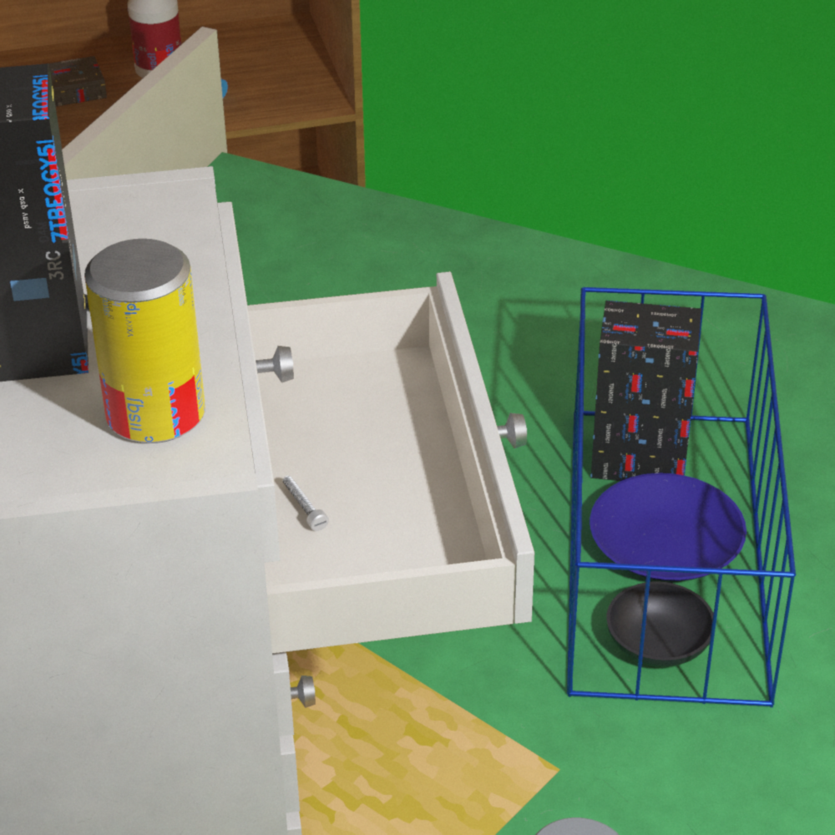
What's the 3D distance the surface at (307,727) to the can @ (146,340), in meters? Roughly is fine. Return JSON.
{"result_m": 0.6}
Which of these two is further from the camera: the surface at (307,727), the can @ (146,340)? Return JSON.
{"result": "surface at (307,727)"}
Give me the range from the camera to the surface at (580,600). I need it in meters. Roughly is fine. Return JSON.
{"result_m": 1.8}
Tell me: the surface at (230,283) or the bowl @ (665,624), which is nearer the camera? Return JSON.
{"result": "surface at (230,283)"}
